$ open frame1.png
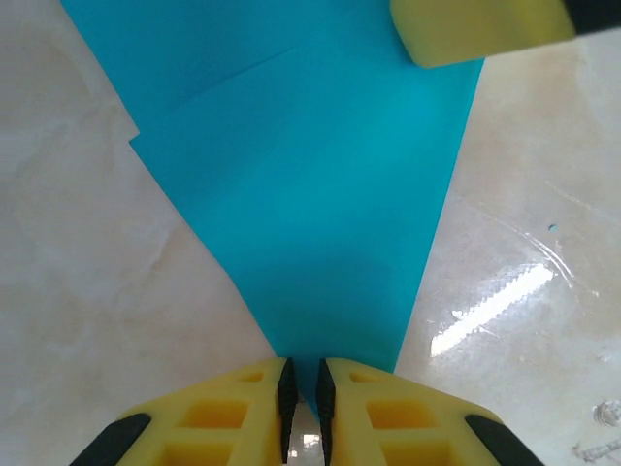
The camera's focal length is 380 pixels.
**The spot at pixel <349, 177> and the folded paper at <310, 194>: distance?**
10 mm.

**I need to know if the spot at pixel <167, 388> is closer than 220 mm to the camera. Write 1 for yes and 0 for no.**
1

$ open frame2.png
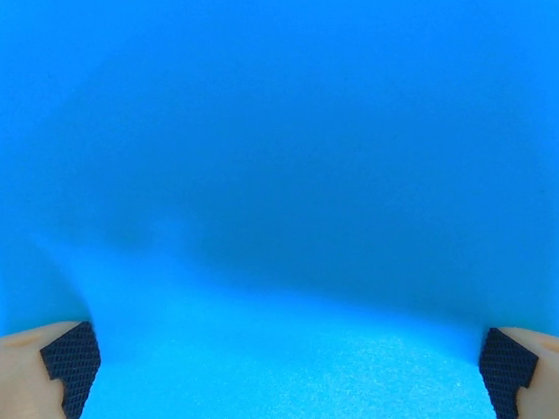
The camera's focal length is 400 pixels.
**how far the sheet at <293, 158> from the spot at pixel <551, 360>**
63 mm.

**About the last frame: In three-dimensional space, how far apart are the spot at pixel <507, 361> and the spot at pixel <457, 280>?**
20 mm.

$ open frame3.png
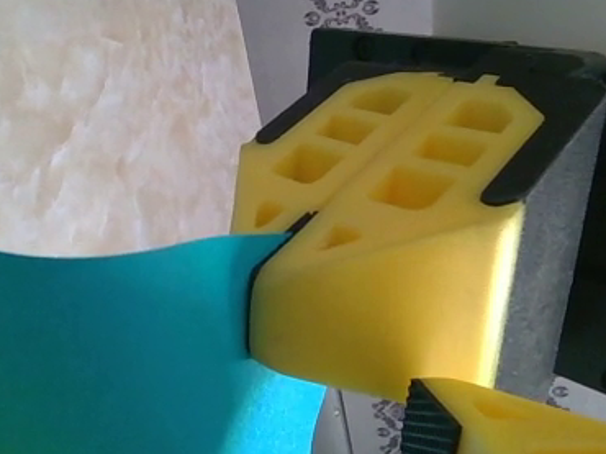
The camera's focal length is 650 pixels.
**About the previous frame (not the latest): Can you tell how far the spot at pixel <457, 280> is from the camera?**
91 mm.

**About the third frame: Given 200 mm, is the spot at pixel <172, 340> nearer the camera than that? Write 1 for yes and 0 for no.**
1

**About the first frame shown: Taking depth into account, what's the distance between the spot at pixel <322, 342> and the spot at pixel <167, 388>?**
40 mm.

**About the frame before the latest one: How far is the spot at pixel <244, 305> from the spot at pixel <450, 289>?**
48 mm.

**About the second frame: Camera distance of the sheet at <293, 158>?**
84 mm.

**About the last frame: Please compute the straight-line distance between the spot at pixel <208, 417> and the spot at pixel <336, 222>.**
33 mm.

